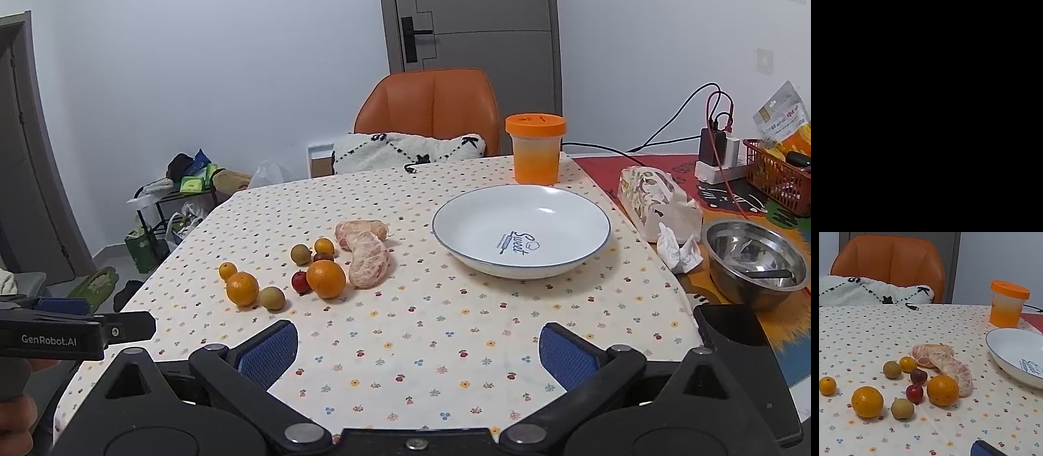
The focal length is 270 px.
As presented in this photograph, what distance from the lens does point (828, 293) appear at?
96.5 centimetres

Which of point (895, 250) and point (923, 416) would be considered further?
point (895, 250)

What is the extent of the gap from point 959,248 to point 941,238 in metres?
0.16

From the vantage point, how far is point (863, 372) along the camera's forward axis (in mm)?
402

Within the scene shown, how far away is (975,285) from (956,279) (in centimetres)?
27.0

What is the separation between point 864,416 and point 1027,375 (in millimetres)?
250

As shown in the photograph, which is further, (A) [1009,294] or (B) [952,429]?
(A) [1009,294]

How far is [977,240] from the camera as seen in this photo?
1750 millimetres

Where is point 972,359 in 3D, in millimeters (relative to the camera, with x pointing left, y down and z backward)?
(-75, 27, -493)

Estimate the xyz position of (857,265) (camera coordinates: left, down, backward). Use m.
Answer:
(0.296, -0.336, -1.079)

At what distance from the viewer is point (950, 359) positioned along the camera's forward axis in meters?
0.42

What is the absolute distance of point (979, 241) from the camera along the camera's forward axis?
173.2 cm

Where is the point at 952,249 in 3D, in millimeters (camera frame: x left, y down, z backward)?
(-181, -718, -1979)

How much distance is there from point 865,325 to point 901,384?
22.1 cm

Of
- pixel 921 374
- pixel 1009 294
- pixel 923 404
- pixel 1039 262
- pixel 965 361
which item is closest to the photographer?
pixel 923 404

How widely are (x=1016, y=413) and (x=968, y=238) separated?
170.8cm

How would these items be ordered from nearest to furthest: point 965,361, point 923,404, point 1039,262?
point 923,404
point 965,361
point 1039,262

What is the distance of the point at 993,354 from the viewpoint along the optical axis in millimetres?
447

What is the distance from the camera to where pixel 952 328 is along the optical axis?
61.2 cm

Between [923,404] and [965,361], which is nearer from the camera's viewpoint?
[923,404]

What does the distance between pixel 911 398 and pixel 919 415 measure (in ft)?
0.09

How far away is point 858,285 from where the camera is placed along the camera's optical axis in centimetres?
99.3

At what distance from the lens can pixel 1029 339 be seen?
560mm
